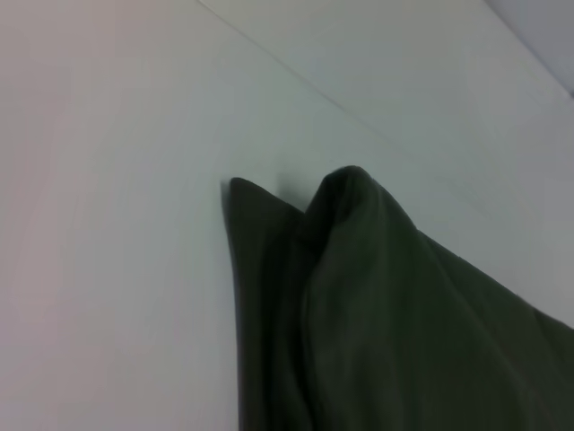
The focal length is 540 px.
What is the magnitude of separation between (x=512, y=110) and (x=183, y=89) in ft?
1.837

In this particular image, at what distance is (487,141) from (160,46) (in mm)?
399

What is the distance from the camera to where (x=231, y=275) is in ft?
0.731

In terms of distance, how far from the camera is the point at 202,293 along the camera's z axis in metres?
0.208

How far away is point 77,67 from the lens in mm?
223

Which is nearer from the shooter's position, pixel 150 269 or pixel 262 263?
pixel 150 269

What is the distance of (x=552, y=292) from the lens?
46.6 cm

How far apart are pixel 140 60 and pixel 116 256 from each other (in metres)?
0.106

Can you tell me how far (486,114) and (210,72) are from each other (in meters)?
0.423

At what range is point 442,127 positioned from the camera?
492 mm

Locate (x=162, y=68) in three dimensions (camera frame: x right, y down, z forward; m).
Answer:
(-0.056, -0.071, 0.260)

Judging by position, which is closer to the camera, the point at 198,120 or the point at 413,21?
the point at 198,120

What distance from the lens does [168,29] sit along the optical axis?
27.9 centimetres

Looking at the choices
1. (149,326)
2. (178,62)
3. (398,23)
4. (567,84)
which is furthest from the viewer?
(567,84)

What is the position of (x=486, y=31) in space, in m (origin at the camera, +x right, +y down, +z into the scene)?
(0.313, -0.286, 0.841)

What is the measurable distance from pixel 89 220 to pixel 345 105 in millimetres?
232

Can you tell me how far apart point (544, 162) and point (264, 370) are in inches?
23.35

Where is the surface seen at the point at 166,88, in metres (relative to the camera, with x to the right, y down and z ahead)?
(-0.053, -0.061, 0.254)

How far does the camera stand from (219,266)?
0.221 m

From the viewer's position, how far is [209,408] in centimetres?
18.5

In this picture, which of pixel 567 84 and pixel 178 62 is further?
pixel 567 84

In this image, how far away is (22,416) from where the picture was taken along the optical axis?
0.480 ft

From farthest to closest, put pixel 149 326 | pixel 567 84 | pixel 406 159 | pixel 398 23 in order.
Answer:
pixel 567 84 > pixel 398 23 > pixel 406 159 > pixel 149 326
